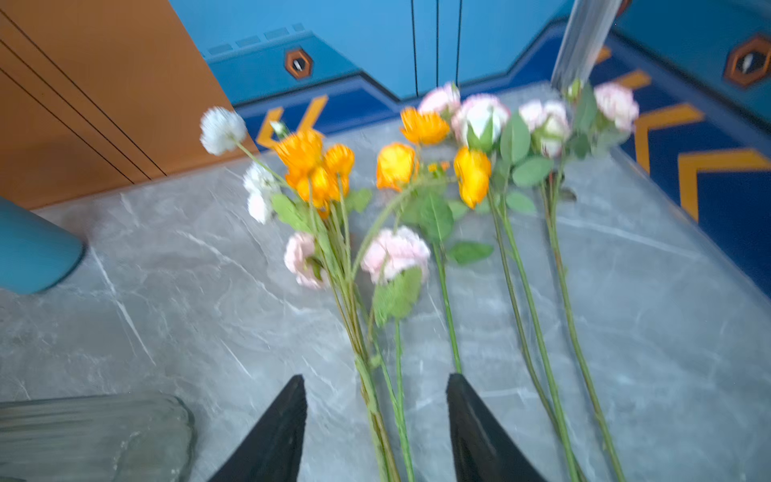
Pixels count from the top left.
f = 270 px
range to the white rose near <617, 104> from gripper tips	43 centimetres
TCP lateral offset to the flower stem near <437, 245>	8 centimetres to the right
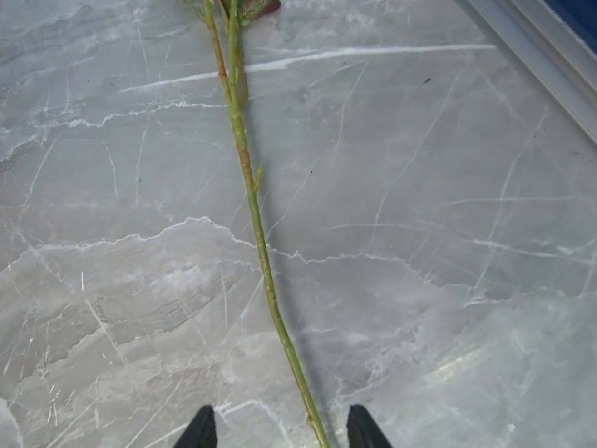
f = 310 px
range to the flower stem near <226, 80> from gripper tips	17 centimetres
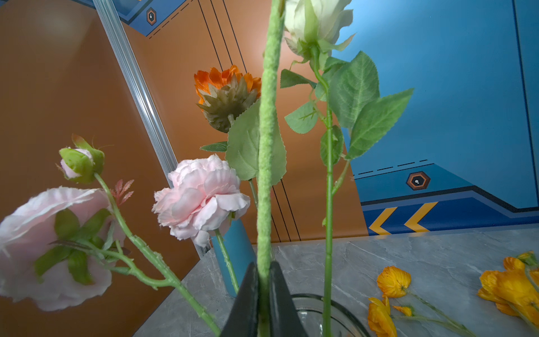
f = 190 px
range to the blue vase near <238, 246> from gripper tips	38 centimetres
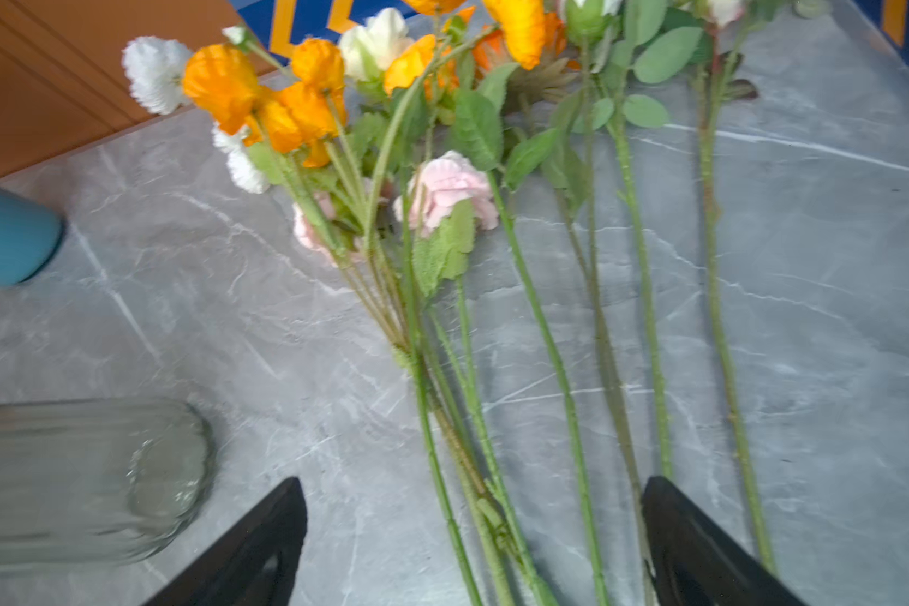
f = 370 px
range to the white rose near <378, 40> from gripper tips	36 centimetres
